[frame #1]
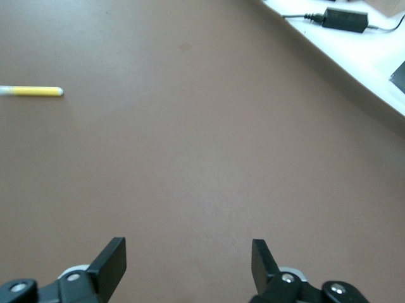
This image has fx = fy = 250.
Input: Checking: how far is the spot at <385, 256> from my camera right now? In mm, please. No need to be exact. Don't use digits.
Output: three hundred sixty-six millimetres
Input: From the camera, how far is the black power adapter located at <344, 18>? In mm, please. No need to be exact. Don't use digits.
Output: six hundred four millimetres
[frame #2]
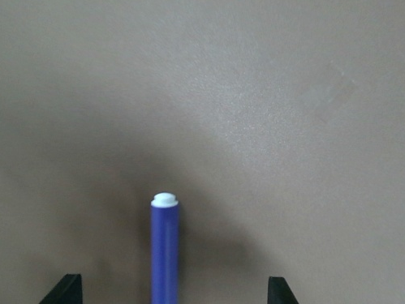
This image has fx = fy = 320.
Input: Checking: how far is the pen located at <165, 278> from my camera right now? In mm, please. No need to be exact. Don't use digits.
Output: one hundred seventy millimetres
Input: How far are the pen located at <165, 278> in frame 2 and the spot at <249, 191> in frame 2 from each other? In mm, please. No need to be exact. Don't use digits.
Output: sixty-seven millimetres
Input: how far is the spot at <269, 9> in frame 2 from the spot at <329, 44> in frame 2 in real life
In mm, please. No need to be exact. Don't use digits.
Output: thirty-seven millimetres
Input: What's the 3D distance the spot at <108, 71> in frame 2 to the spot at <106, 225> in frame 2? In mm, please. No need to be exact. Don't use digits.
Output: eighty-four millimetres
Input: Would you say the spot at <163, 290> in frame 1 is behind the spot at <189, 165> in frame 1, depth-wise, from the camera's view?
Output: no
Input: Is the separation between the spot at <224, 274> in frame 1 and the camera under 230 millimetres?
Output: no
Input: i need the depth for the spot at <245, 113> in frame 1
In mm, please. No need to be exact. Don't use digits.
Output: four hundred eighty-five millimetres
